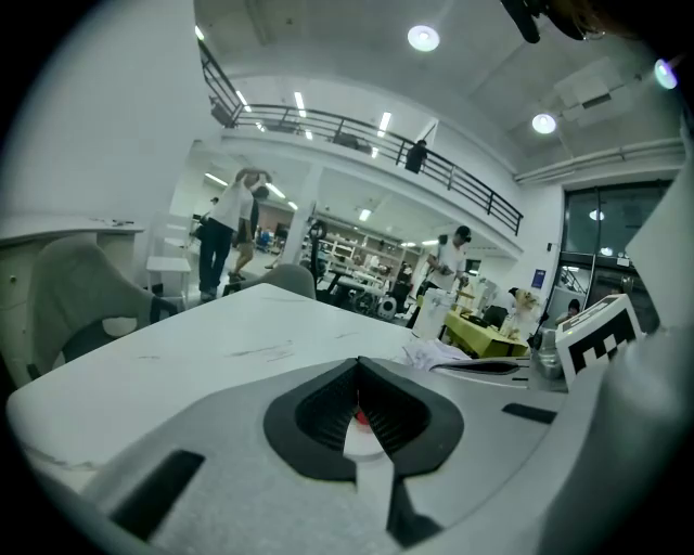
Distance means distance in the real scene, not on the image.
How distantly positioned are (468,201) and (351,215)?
321.8 cm

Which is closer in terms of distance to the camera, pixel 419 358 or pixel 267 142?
pixel 419 358

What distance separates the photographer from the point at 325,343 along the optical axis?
35.8cm

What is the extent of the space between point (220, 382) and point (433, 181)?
420.9 centimetres

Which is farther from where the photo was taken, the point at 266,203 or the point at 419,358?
the point at 266,203

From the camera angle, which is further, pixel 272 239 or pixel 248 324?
pixel 272 239

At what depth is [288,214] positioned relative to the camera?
550.6cm

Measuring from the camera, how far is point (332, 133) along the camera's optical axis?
113.56 inches

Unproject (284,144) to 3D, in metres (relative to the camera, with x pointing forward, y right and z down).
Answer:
(2.554, -1.317, -2.603)

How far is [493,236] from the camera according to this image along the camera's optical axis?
10.597 feet

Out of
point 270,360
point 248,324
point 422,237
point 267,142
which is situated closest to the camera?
point 270,360

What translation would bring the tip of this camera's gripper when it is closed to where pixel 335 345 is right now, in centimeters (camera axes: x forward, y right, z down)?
(25.3, -4.6, 10.3)

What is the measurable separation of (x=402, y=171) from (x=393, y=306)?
8.443 feet

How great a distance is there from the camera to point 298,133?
9.269 ft

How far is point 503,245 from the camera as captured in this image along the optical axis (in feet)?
10.84

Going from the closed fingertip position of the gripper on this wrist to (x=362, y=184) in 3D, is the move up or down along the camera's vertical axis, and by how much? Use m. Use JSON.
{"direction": "up", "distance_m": 2.027}

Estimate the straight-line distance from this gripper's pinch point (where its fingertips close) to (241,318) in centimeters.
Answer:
33.7

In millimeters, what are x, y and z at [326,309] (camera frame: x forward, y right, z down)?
(558, -87, 111)

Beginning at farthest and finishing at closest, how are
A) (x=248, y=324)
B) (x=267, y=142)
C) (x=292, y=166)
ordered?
1. (x=292, y=166)
2. (x=267, y=142)
3. (x=248, y=324)

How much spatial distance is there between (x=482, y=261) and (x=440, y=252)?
419.8 cm

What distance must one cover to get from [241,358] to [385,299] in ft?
9.56

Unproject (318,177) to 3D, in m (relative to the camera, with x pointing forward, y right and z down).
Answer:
(2.694, -0.619, -1.839)

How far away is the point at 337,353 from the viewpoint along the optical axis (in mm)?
333

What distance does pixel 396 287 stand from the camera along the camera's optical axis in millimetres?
3227

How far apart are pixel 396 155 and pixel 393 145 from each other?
0.27m

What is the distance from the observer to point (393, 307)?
295.6cm

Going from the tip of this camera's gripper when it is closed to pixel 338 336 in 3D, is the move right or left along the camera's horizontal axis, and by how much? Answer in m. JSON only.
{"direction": "left", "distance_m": 0.042}
